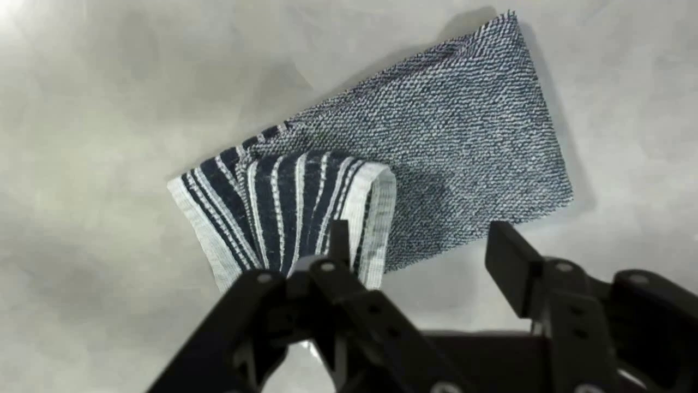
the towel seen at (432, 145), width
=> 0.163 m.
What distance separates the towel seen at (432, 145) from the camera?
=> 0.337 m.
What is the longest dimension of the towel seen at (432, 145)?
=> 0.321 m.
